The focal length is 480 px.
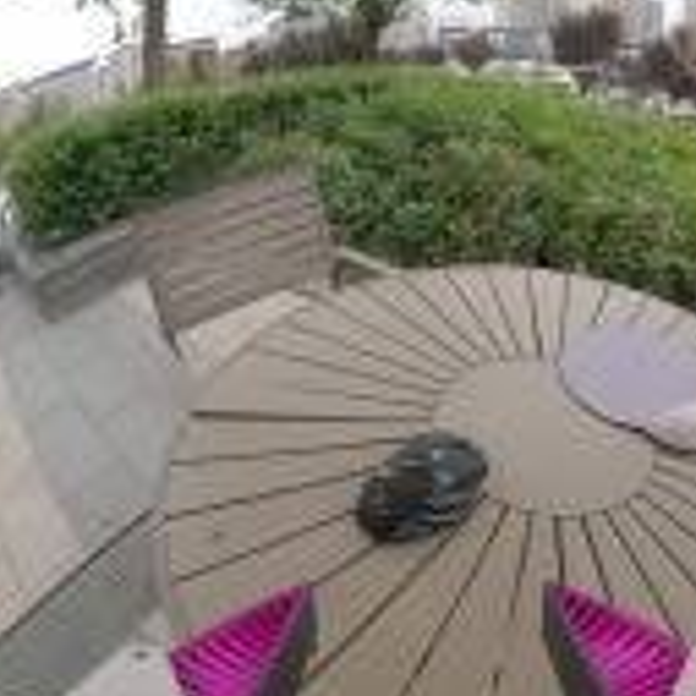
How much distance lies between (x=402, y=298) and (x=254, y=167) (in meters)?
2.503

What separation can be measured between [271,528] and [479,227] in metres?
1.965

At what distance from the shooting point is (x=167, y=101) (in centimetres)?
296.1

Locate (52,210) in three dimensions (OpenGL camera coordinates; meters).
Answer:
(-2.051, 0.982, -2.669)

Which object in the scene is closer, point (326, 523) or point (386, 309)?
point (326, 523)

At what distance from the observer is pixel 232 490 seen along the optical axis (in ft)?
1.430

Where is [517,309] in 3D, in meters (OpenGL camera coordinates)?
(0.248, 0.061, -0.680)

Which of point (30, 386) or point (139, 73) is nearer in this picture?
point (30, 386)

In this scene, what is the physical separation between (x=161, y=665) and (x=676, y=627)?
1.198 ft

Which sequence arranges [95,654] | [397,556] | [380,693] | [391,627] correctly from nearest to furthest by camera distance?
[380,693], [391,627], [397,556], [95,654]

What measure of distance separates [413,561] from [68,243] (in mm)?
3380

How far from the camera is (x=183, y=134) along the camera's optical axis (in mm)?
3189

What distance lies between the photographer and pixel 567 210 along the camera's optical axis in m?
1.812

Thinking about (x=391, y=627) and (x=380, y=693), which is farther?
(x=391, y=627)

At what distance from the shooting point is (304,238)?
3.987 feet

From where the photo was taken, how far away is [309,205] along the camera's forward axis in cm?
121.2

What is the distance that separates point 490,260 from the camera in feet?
6.874

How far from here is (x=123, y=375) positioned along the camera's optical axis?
2071 mm

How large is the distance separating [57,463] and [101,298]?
1524 millimetres

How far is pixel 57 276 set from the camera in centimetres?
258.1

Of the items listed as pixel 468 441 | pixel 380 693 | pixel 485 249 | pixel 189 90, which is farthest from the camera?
pixel 189 90

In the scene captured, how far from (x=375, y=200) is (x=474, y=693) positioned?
250.4cm

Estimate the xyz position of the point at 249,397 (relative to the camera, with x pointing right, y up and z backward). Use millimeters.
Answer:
(-118, -55, -557)
